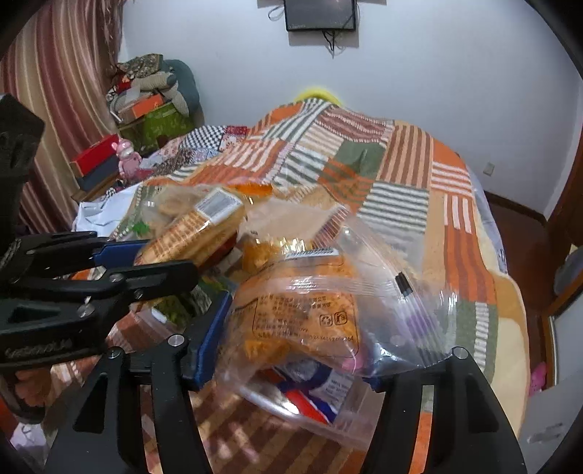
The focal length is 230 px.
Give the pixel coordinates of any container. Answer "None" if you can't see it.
(328, 427)
